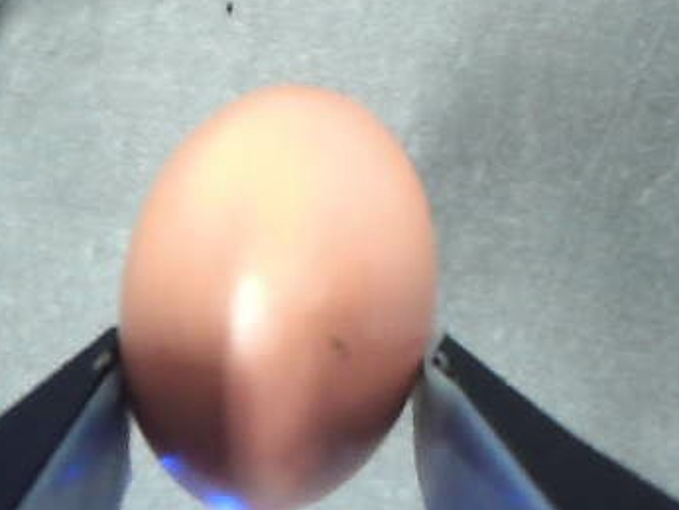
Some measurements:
Q: depth of the surface at (136, 205)
A: 284 millimetres.
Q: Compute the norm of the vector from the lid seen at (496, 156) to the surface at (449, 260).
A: No lid in view, so I can't say.
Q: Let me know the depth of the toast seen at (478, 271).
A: I can't see the toast here.
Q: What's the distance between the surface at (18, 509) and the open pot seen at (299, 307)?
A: I don't see any open pot in this image.
Q: Tell me the distance from the viewpoint to the egg seen at (278, 300).
A: 102 millimetres.
